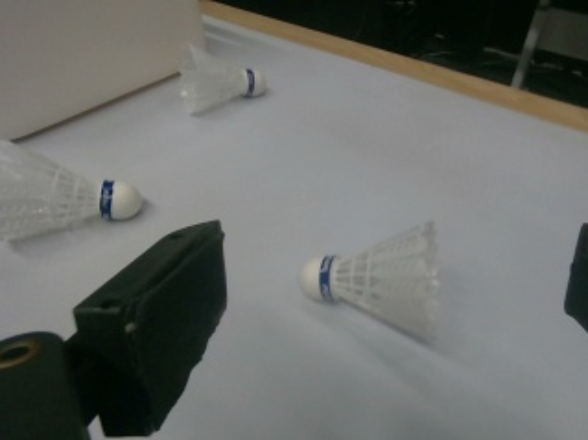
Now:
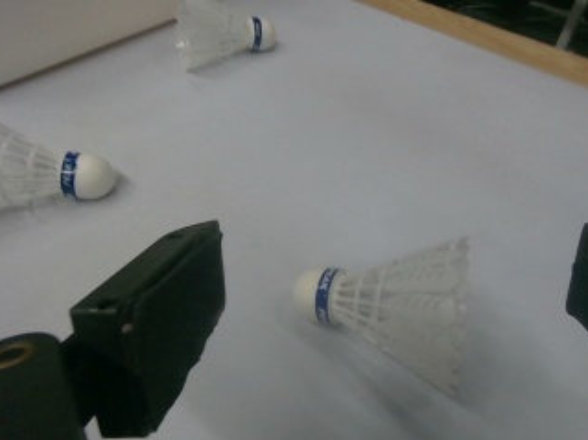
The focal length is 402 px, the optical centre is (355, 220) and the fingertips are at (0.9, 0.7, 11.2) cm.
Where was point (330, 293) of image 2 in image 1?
[331, 274]
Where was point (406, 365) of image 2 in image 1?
[394, 323]
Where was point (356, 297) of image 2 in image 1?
[352, 272]
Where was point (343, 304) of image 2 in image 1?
[342, 279]
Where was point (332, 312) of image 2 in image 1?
[333, 287]
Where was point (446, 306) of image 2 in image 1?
[420, 265]
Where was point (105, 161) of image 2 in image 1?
[134, 187]
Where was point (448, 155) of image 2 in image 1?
[418, 170]
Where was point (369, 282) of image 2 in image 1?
[361, 259]
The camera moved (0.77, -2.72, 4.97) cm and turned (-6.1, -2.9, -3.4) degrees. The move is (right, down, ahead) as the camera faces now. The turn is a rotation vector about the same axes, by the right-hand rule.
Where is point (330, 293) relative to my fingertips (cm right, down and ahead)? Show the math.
Match in image 1: (331, 274)
Lens distortion: small
With the camera's turn undone = (331, 274) rotated by (6.1, 2.9, 3.4) degrees = (350, 230)
Disparity in y = 230 − 293 = -63 px
Pixels from centre = 230 − 220 = 10 px
Depth = (focal length × move down − pixels from centre × move ahead) / disparity = (402 × (-2.72) − 10 × 4.97) / (-63) = (-1093.44 − 49.7) / (-63) = -1143.14 / (-63) = 18.1 cm
Right of the camera = (x − centre x) × depth / focal length = (330 − 355) × 18.1 / 402 = -1.1 cm
Down from the camera = (y − centre y) × depth / focal length = (293 − 220) × 18.1 / 402 = 3.3 cm
From the fingertips = (right, down, depth) − fingertips = (-1.1, 3.3, 18.1) − (0.9, 0.7, 11.2) = (-2.0, 2.6, 6.9) cm
Would the fingertips close on that exact spot? no
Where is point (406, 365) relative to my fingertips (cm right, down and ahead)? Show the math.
Match in image 1: (394, 323)
Lens distortion: small
With the camera's turn undone = (394, 323) rotated by (6.1, 2.9, 3.4) degrees = (409, 282)
Disparity in y = 282 − 365 = -83 px
Pixels from centre = 282 − 220 = 62 px
Depth = (focal length × move down − pixels from centre × move ahead) / disparity = (402 × (-2.72) − 62 × 4.97) / (-83) = (-1093.44 − 308.14) / (-83) = -1401.58 / (-83) = 16.9 cm
Right of the camera = (x − centre x) × depth / focal length = (406 − 355) × 16.9 / 402 = 2.1 cm
Down from the camera = (y − centre y) × depth / focal length = (365 − 220) × 16.9 / 402 = 6.1 cm
From the fingertips = (right, down, depth) − fingertips = (2.1, 6.1, 16.9) − (0.9, 0.7, 11.2) = (1.2, 5.4, 5.7) cm
Would the fingertips close on that exact spot? no
